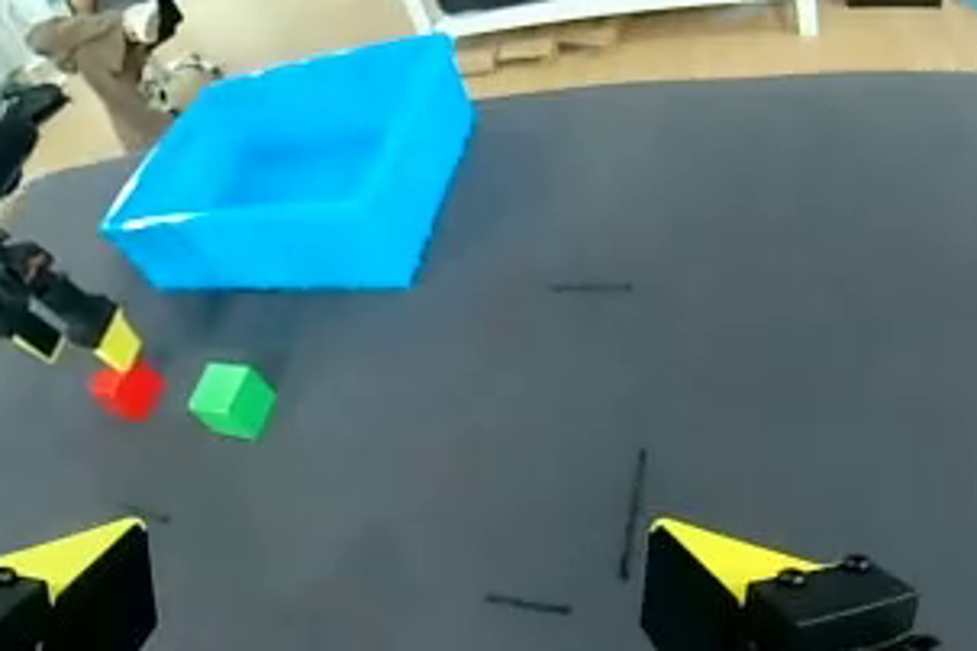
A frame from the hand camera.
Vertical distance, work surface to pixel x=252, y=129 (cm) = 3
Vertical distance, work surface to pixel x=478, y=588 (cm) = 0
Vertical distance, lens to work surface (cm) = 26
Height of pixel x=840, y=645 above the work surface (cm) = 18
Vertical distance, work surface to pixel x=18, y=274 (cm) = 14
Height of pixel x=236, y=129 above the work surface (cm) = 4
